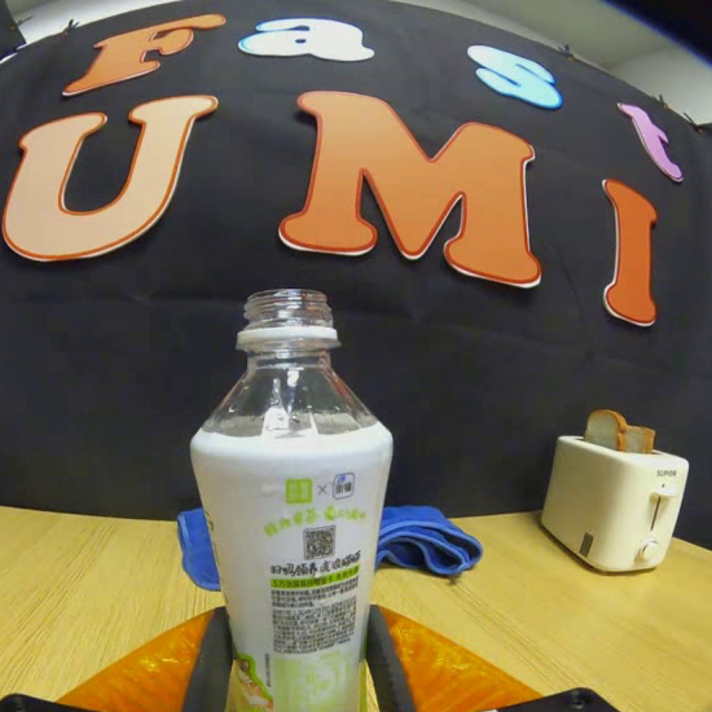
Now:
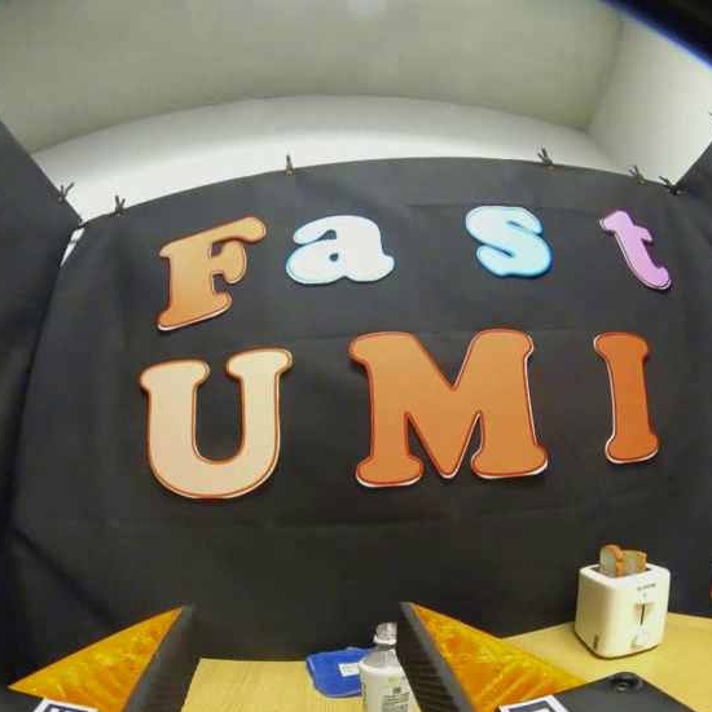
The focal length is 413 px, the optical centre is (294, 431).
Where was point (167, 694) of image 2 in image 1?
on the gripper
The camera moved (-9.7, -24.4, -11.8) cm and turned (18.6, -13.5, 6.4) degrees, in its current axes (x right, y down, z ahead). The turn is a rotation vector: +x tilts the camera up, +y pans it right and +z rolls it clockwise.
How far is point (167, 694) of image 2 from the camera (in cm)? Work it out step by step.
In image 1: it moves with the camera, so can't triangulate
Estimated depth: about 9.2 cm
